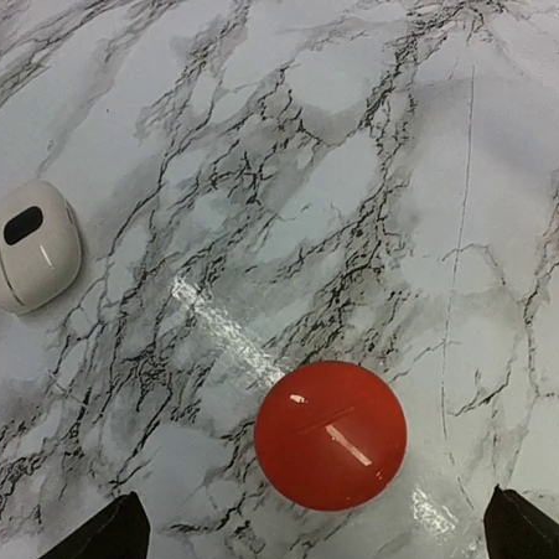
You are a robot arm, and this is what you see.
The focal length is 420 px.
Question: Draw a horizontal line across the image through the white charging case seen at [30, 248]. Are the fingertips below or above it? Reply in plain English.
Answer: The fingertips appear below the white charging case seen at [30, 248] in the image.

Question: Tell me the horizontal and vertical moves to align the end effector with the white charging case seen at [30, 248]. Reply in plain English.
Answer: 0.107 m to the left and 0.052 m up to line up with the white charging case.

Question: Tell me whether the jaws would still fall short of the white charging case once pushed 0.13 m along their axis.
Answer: no

